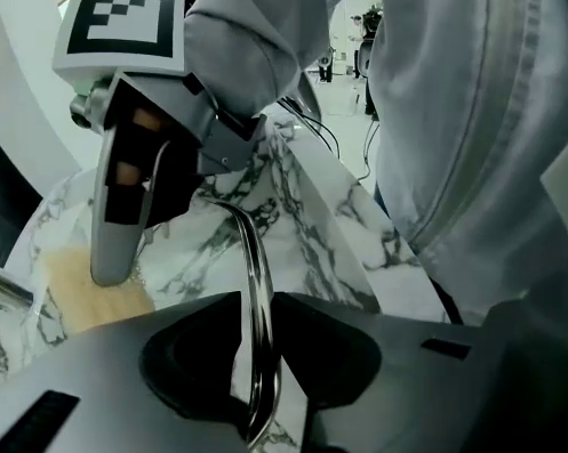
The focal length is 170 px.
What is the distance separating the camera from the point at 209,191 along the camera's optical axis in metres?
0.272

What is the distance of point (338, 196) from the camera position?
104 mm

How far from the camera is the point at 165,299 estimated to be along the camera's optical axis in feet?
0.717

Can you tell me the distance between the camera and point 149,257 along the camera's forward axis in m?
0.260

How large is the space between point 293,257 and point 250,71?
232mm

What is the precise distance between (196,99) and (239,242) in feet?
0.730

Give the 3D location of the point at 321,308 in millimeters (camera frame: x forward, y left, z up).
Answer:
(66, -15, -32)

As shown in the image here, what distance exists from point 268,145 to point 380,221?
0.194m

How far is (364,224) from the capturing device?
0.092 m

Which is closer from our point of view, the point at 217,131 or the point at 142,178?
the point at 142,178

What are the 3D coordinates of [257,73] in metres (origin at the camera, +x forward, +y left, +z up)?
(0.107, 0.017, 0.123)

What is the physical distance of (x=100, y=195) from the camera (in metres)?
0.069

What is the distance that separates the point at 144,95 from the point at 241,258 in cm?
23.6

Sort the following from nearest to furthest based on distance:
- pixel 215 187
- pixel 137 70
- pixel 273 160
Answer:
1. pixel 137 70
2. pixel 273 160
3. pixel 215 187

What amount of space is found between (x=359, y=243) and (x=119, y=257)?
0.155 m

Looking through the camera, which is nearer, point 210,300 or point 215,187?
point 210,300

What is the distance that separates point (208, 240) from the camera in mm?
279

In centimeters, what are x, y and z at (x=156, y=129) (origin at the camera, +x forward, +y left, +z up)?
(8.1, 8.1, 6.2)

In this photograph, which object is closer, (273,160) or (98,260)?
(98,260)

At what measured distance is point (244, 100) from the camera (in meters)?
0.117

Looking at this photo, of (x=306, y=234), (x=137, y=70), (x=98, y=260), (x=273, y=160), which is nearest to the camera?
(x=137, y=70)

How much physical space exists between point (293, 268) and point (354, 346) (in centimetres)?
20.6

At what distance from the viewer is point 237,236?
0.283 meters
